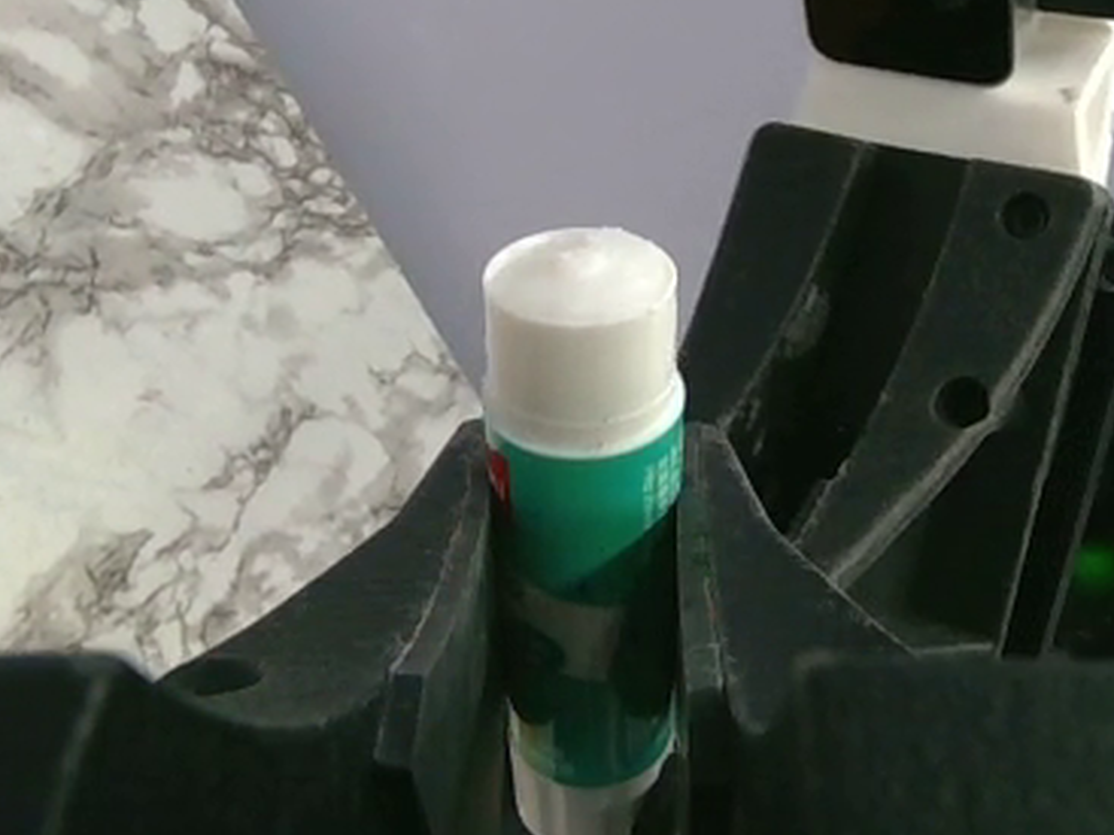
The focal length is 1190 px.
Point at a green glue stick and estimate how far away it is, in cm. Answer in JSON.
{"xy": [578, 390], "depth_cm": 10.5}
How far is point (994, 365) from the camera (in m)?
0.179
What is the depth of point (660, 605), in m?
0.088
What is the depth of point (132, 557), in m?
0.503
